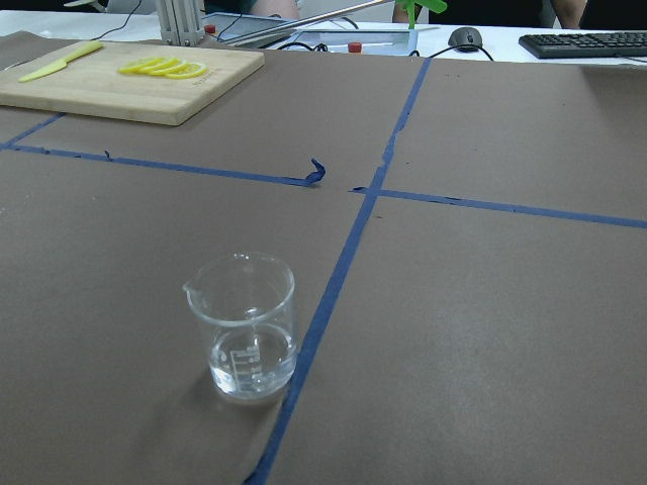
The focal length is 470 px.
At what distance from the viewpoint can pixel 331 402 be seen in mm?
237

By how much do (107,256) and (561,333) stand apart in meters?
0.304

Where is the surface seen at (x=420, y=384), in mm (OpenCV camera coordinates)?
(50, 75, 245)

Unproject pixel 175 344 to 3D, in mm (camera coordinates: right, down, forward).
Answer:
(-86, 60, 271)

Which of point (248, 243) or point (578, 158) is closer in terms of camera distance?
point (248, 243)

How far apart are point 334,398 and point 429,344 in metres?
0.065

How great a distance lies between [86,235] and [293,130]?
0.779ft

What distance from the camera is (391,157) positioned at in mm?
450

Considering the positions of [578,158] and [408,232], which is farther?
[578,158]

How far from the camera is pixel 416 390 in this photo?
0.242 m

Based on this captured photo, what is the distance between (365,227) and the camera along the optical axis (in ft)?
1.175

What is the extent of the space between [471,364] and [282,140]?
1.027 feet

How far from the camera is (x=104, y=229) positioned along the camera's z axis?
0.364m

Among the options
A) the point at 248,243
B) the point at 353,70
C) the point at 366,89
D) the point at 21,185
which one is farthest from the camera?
the point at 353,70

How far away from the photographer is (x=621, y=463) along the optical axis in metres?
0.209

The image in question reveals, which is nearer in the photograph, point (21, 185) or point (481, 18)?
point (21, 185)

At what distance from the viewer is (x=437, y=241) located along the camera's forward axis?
13.46 inches

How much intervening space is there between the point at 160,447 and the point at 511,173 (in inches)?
13.89

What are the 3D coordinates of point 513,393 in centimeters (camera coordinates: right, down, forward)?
(9.6, 7.8, 23.9)

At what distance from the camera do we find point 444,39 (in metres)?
1.173

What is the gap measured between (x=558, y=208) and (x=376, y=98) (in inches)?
10.98

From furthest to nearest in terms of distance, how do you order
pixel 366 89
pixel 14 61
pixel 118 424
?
1. pixel 14 61
2. pixel 366 89
3. pixel 118 424

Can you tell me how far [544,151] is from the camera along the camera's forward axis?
0.452 metres
